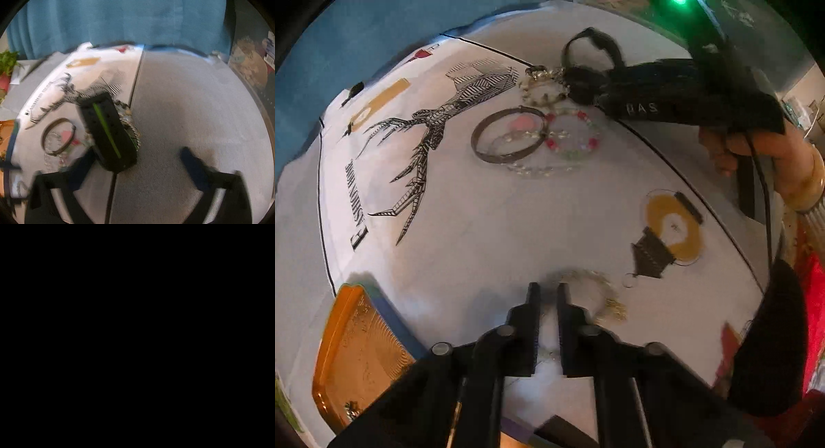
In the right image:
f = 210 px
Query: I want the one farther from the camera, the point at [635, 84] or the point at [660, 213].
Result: the point at [660, 213]
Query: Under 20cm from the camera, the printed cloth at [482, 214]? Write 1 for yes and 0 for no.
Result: 1
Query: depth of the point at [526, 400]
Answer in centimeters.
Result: about 10.7cm
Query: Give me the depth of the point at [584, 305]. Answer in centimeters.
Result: about 12.6cm
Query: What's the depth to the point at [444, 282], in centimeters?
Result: about 12.8cm
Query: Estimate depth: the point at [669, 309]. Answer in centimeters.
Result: about 12.5cm
